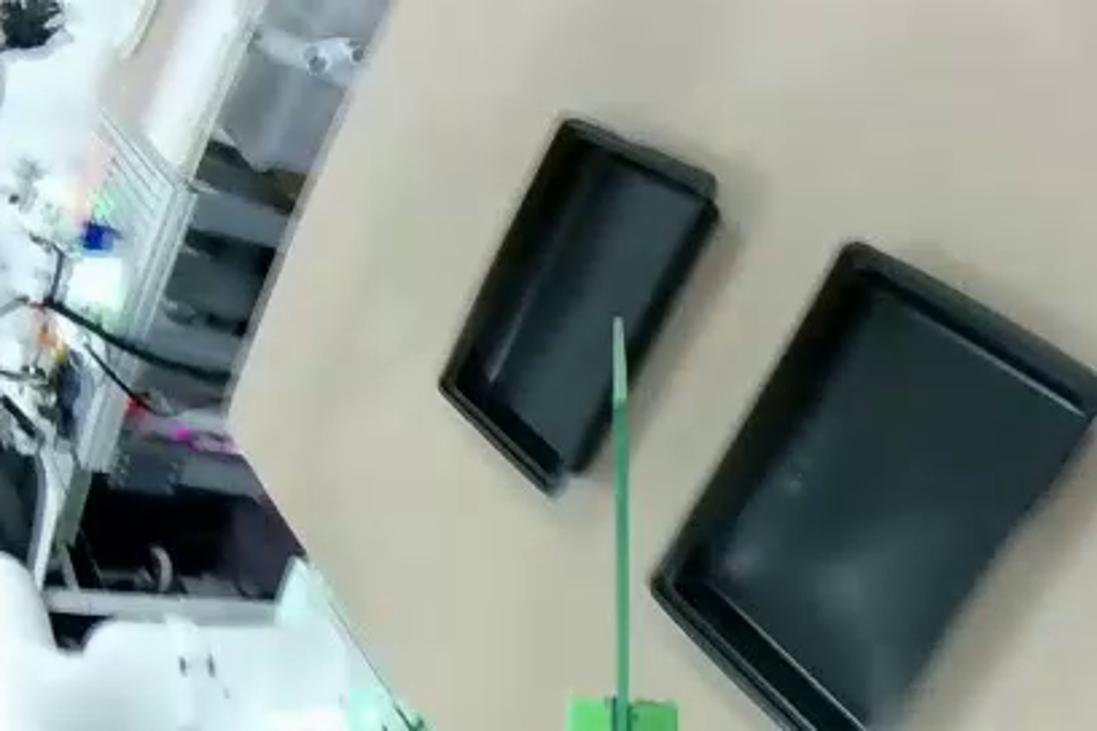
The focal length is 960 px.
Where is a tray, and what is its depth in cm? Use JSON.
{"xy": [915, 420], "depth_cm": 40.4}
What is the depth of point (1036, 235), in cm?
37.3
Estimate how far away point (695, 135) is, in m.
0.516
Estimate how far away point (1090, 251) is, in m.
0.355
